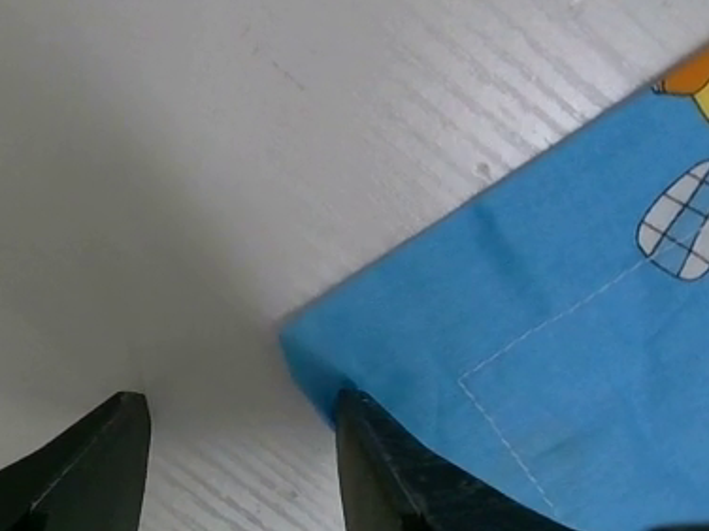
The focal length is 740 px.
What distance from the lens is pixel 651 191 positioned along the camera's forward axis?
0.149 meters

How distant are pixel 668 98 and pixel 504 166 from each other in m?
0.032

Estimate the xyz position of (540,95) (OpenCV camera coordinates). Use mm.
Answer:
(34, -31, 143)

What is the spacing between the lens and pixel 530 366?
153 mm

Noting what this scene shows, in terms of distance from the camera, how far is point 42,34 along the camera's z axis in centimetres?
13.0

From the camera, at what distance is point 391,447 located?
0.107 meters

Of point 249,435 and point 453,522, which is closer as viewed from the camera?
point 453,522

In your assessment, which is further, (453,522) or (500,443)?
(500,443)

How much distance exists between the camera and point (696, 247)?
152 mm

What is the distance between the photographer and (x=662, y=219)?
0.150m

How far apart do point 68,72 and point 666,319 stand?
0.410 feet

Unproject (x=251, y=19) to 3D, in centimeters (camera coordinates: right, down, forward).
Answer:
(-1.9, -4.4, 13.4)

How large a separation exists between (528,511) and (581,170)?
7.9 cm

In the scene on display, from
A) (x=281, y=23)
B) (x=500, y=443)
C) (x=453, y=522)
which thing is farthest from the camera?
(x=500, y=443)

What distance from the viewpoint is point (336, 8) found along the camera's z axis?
0.135 m

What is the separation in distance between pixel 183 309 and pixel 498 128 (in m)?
0.069

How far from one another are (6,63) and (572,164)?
0.350ft

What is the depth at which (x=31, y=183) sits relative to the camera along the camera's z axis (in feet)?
0.444

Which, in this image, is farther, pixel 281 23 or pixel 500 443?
pixel 500 443

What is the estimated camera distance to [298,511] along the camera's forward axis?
0.508 ft

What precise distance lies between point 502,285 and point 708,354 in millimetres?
45

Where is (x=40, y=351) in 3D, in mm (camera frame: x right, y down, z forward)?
(-63, 17, 142)

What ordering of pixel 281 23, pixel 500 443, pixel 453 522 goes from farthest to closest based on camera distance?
pixel 500 443, pixel 281 23, pixel 453 522
